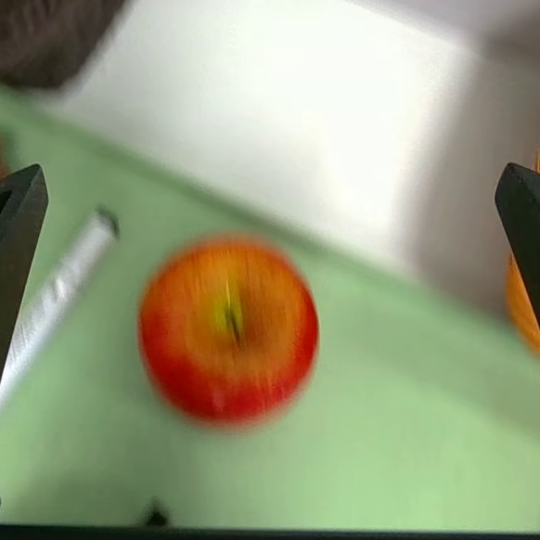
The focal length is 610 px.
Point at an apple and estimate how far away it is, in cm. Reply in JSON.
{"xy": [226, 314], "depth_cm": 24.5}
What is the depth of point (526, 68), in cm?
37.3
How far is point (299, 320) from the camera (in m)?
0.24
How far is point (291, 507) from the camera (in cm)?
27.9
